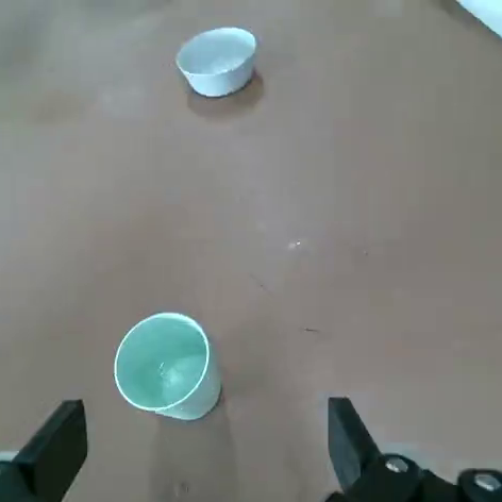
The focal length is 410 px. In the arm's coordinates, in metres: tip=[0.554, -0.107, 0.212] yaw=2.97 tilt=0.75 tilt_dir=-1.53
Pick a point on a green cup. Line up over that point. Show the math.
Green cup: pixel (164, 365)
Where the gripper would land: (276, 475)
Error right in the picture ≈ -0.094 m
Error up in the picture ≈ 0.090 m
Picture right, in the arm's axes = (cos(yaw), sin(yaw)) = (cos(2.97), sin(2.97)) = (-0.985, 0.171)
Picture up, in the arm's axes = (-sin(yaw), cos(yaw)) = (-0.171, -0.985)
Move = error right × picture right + error up × picture up = -0.094 × (-0.985, 0.171) + 0.090 × (-0.171, -0.985) = (0.077, -0.105) m
Goal = tip + move = (0.554, -0.107) + (0.077, -0.105) = (0.631, -0.212) m
Distance to move = √(0.077² + (-0.105)²) = 0.130 m
Lined up before moving (within 0.02 m)? 0.130 ≥ 0.02, so no
